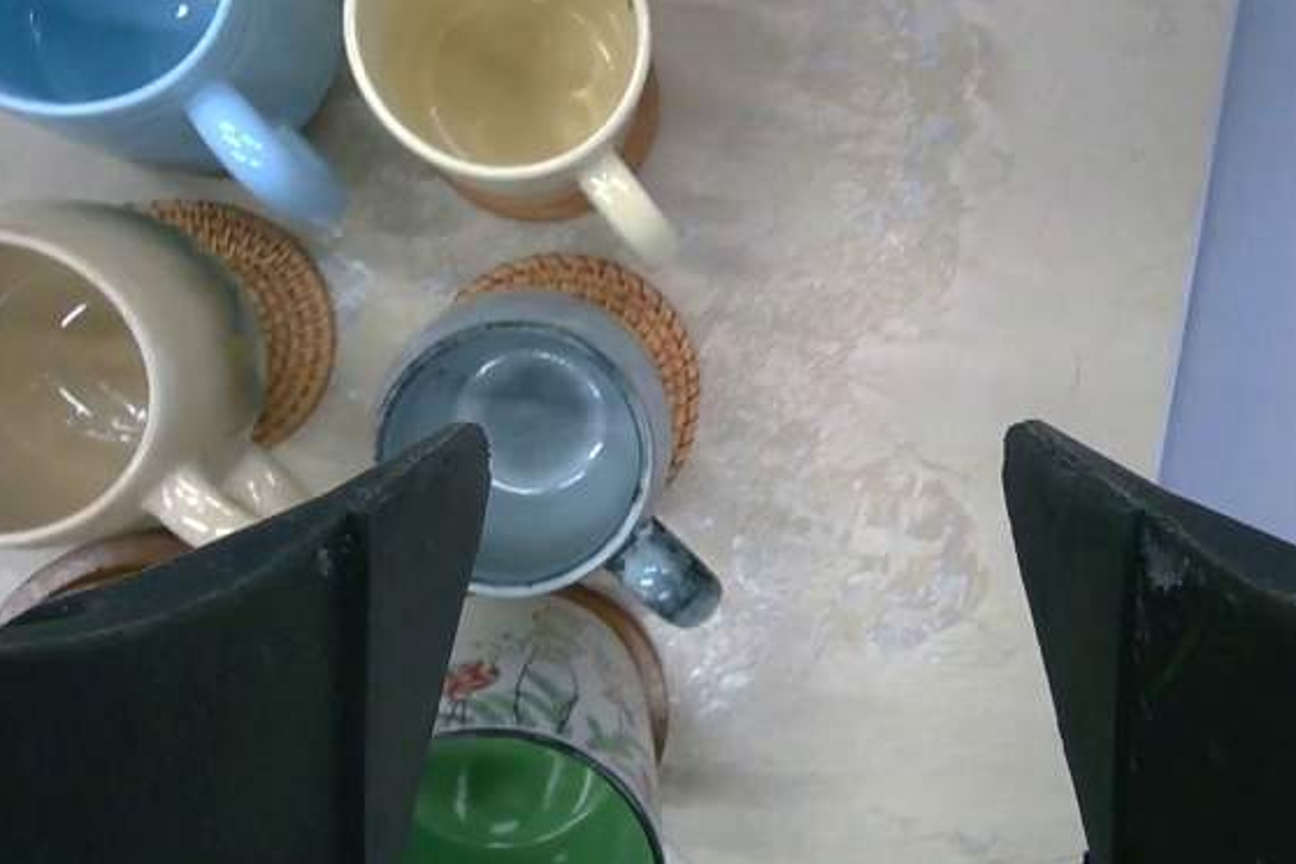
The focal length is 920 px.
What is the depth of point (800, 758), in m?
0.381
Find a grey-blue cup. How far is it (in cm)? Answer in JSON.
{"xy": [537, 365], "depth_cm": 33.5}
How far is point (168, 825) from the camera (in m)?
0.071
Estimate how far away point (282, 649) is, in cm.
8.5
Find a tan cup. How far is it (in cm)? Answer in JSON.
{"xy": [114, 405], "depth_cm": 32.1}
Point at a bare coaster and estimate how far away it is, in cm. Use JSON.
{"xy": [279, 277], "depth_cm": 32.9}
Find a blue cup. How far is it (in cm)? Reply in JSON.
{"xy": [166, 22], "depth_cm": 31.1}
